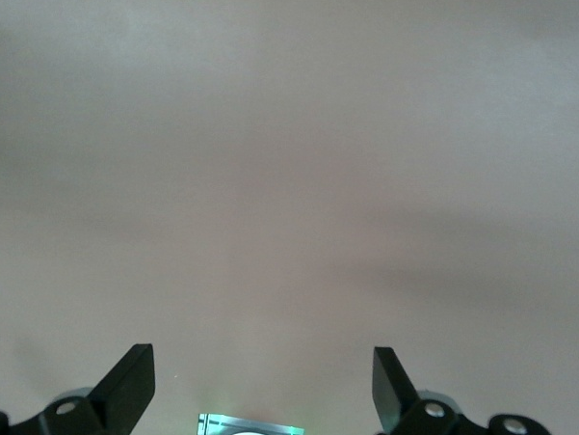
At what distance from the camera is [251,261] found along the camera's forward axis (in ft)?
1.917

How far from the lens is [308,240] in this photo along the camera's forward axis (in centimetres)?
57.0

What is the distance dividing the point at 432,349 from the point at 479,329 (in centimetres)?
8.3

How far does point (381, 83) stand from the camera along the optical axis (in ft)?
1.646

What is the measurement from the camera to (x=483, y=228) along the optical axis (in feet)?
1.816

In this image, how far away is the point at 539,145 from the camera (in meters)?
0.516

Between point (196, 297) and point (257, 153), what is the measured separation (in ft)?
0.839

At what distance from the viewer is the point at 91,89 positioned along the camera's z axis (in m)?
0.519

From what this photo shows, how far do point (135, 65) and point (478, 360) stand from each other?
70.1 centimetres

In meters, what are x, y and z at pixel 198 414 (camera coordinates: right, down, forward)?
(-0.166, 0.360, 0.678)

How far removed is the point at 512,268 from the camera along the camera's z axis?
57.0cm

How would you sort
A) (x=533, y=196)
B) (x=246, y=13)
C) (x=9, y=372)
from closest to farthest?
(x=246, y=13)
(x=533, y=196)
(x=9, y=372)

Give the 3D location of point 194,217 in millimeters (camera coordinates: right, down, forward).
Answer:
(-145, 0, 567)

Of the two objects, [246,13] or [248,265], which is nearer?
[246,13]

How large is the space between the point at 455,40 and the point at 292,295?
1.411ft

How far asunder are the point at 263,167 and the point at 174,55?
191 mm

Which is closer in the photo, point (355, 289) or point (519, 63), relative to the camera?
point (519, 63)

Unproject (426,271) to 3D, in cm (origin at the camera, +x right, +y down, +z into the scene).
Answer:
(21.3, 8.4, 57.7)

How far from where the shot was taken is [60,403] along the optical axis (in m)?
0.105

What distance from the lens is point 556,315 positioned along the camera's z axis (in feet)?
1.934

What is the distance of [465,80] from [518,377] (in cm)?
49.9

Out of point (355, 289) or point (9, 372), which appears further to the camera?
point (9, 372)

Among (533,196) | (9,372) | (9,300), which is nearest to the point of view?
(533,196)
